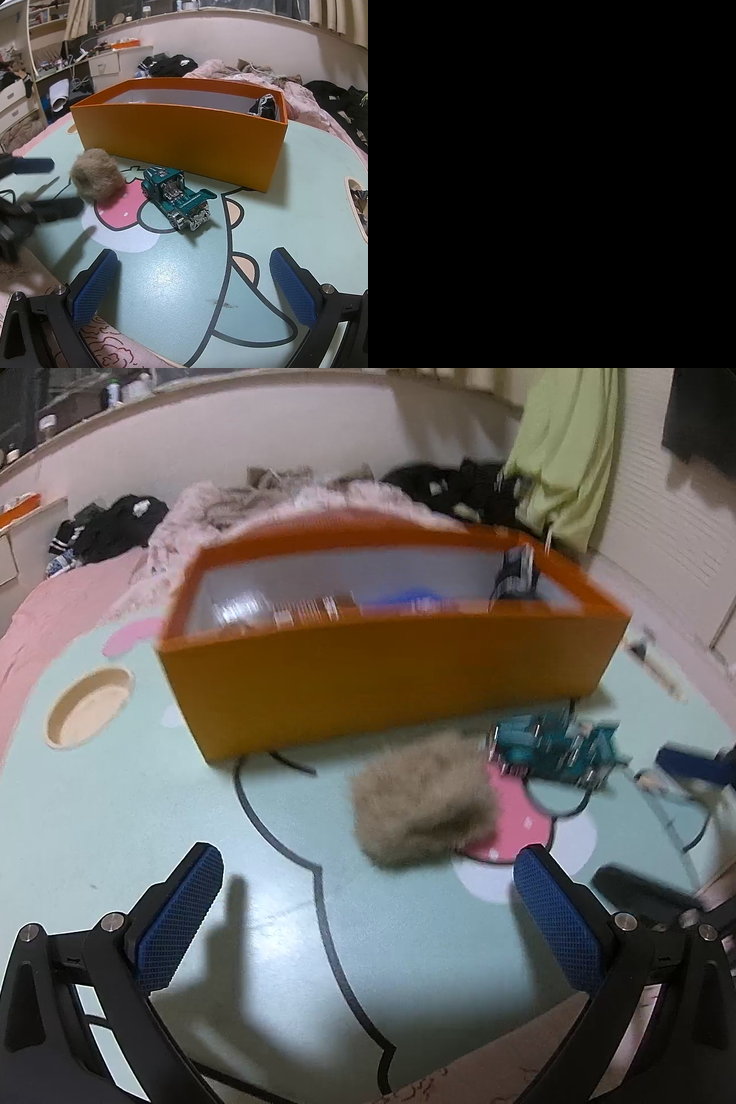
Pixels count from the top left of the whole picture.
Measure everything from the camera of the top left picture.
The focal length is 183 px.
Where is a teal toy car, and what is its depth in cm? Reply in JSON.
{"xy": [178, 195], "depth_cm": 13.4}
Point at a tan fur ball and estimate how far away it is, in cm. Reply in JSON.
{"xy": [97, 174], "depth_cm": 14.4}
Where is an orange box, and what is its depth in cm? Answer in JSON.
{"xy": [182, 138], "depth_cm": 15.3}
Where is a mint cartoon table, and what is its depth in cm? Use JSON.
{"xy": [311, 179], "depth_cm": 17.2}
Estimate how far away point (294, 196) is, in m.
0.155
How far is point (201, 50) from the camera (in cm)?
106.6
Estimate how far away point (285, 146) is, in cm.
21.8
